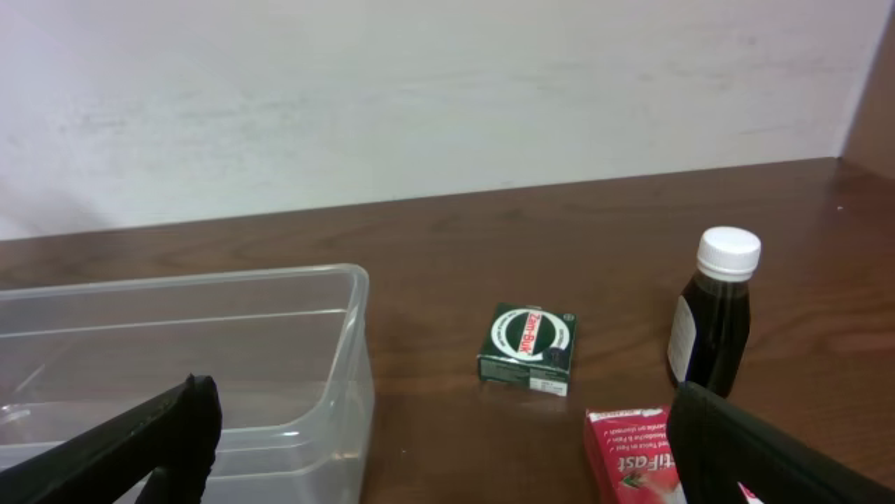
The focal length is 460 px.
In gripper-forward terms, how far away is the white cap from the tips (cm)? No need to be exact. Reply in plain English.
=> I'd say 15 cm.
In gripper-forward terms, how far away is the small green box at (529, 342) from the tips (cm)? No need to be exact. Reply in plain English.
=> I'd say 19 cm.
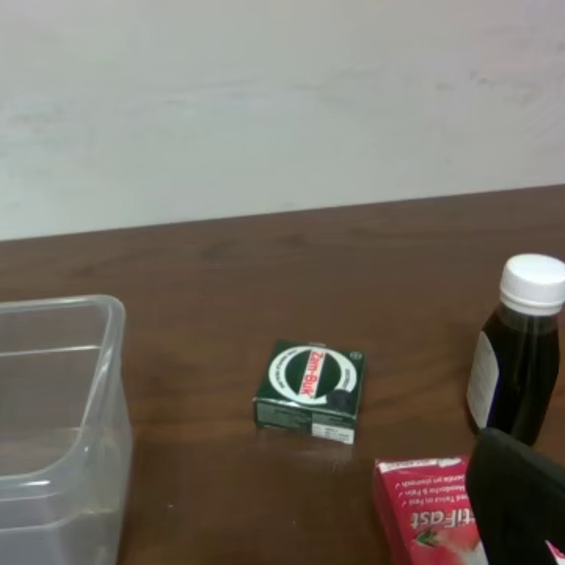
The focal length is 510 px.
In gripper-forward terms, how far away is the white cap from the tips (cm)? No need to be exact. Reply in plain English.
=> I'd say 15 cm.
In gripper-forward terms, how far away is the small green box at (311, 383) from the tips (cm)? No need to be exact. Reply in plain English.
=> I'd say 19 cm.
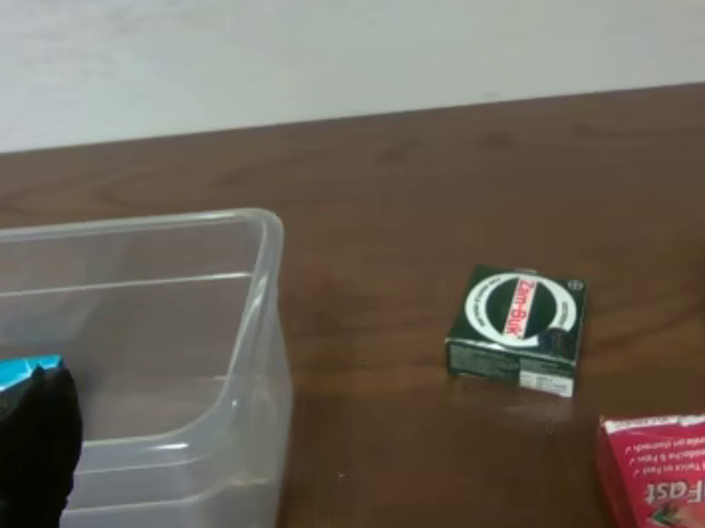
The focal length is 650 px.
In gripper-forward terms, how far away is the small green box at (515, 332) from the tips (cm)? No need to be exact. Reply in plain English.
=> I'd say 19 cm.
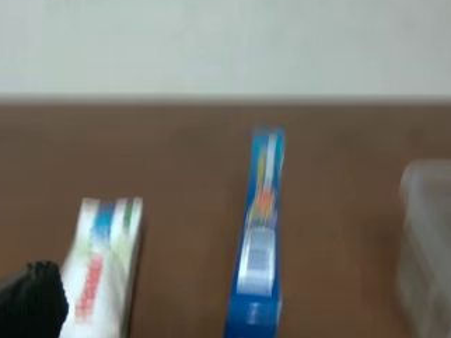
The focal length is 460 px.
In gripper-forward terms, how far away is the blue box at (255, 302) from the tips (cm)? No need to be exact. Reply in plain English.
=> I'd say 9 cm.
